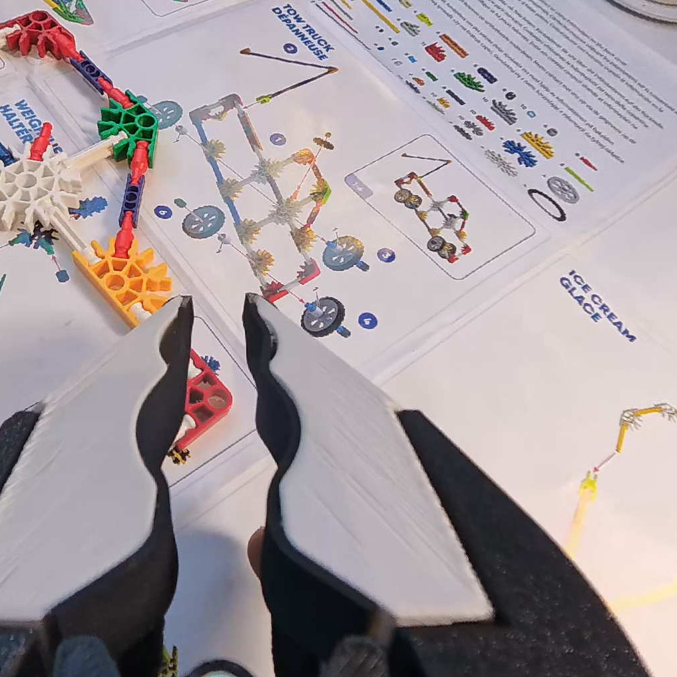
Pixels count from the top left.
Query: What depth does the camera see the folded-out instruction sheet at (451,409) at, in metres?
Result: 0.194 metres
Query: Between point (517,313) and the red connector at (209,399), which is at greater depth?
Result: point (517,313)
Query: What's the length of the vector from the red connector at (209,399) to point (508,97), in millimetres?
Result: 221 millimetres
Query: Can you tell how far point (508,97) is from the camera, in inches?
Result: 11.5 inches
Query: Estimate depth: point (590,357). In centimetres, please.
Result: 22.3 centimetres
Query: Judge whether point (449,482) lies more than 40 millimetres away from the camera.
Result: yes
